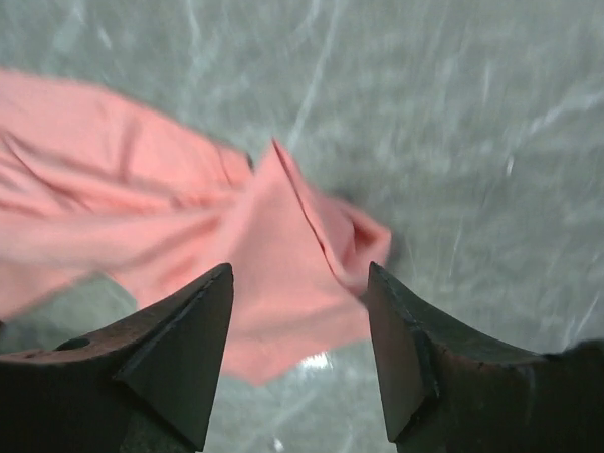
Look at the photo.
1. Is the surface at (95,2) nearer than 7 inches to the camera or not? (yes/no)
No
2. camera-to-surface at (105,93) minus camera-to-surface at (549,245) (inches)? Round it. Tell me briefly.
It's 4 inches deeper.
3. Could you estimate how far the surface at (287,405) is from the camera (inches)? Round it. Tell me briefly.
Maybe 12 inches.
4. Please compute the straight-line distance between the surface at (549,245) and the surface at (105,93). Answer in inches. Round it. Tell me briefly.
About 15 inches, straight-line.
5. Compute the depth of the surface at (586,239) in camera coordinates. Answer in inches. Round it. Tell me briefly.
Its depth is about 10 inches.
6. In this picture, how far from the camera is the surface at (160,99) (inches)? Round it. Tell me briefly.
Estimated at 14 inches.
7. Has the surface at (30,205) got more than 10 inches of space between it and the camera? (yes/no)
Yes
